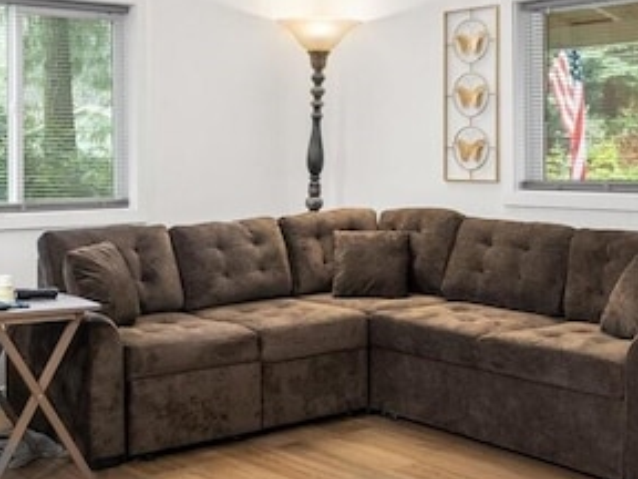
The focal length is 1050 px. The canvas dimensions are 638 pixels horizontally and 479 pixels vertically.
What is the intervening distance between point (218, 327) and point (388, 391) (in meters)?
0.89

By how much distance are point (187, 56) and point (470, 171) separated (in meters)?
1.56

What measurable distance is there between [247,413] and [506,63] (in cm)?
216

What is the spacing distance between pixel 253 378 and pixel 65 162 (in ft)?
4.93

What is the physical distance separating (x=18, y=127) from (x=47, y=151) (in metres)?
0.20

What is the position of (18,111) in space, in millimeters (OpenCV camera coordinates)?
(-1413, -601, 4835)

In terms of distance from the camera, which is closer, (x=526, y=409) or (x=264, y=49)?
(x=526, y=409)

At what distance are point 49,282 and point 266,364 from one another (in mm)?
990

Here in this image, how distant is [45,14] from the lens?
491cm

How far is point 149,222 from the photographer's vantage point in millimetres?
5268

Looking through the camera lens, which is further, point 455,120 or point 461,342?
point 455,120

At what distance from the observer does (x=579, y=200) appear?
4.97 m

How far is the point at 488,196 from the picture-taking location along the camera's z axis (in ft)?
17.5

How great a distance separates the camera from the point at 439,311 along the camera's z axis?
4.79 metres

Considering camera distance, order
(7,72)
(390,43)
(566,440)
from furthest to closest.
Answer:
(390,43)
(7,72)
(566,440)

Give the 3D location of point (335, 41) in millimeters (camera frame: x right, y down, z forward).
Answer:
(84, -1072, 5727)

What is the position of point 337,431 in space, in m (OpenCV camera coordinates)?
(0.08, 0.83, 4.61)

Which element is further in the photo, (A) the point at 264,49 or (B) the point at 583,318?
(A) the point at 264,49

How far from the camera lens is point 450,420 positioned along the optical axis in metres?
4.50

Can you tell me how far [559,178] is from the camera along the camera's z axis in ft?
17.0

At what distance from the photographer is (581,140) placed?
5110 mm

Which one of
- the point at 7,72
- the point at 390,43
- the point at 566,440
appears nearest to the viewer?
the point at 566,440

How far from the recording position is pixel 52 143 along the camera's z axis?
4988 millimetres
